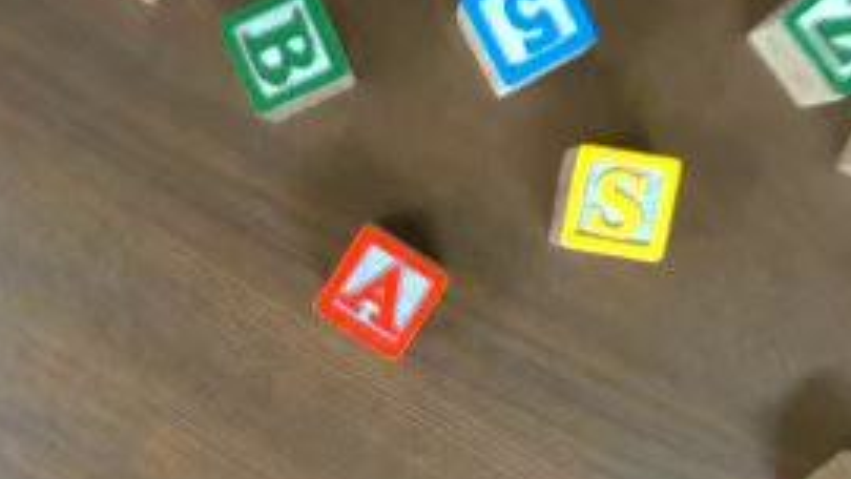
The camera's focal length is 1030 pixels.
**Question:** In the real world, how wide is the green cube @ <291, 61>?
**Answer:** About 3.0 centimetres

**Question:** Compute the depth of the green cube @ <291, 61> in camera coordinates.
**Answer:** About 29.8 centimetres

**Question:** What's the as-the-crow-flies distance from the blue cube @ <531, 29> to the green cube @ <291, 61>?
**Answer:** About 7.0 centimetres

